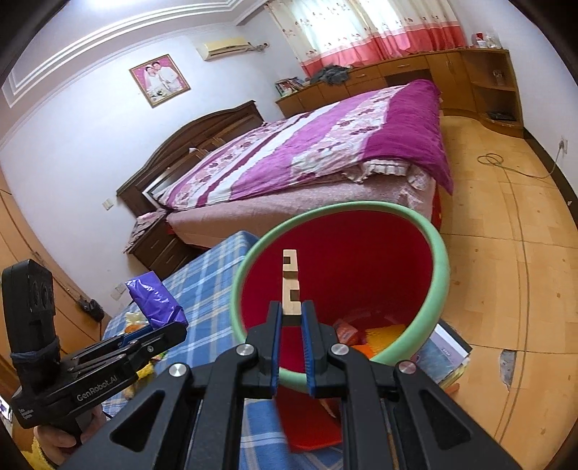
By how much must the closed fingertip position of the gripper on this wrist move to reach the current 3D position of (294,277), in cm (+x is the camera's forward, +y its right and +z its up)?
(1.0, 0.2, 2.0)

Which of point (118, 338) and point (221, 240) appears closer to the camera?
point (118, 338)

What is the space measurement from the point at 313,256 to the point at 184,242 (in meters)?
1.756

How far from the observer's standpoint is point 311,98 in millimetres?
2558

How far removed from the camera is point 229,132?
2317 mm

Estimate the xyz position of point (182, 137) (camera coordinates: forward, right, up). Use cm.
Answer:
(195.1, -114.9, 121.3)

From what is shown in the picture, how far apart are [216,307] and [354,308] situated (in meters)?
0.251

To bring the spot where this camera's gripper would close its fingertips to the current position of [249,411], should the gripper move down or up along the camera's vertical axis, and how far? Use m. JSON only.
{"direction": "down", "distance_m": 0.124}

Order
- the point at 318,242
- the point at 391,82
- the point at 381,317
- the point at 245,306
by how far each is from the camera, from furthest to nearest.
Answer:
the point at 391,82 > the point at 381,317 > the point at 318,242 > the point at 245,306

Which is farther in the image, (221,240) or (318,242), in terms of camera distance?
(221,240)

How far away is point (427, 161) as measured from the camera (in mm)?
419

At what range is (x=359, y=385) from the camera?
60mm

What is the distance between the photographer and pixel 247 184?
0.952m

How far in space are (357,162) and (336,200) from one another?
0.399 ft

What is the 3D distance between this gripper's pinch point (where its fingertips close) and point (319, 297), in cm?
26.4

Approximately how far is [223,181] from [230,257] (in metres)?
0.983

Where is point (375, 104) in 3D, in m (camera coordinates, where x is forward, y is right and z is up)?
(0.990, 0.484, 0.834)

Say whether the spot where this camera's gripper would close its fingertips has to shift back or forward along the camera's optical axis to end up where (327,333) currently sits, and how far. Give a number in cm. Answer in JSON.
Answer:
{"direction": "back", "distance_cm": 3.7}

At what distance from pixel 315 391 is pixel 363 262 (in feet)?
0.958

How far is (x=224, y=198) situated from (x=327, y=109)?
1.334m

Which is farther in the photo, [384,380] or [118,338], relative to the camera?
[118,338]

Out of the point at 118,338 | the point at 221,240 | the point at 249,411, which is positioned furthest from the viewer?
the point at 221,240

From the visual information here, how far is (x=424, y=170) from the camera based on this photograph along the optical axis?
1.417 ft

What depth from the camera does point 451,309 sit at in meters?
0.598

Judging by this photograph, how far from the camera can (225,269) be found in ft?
1.307

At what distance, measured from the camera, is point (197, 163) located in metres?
2.048

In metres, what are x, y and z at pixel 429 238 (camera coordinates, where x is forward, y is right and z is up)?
(0.184, 0.134, 0.012)
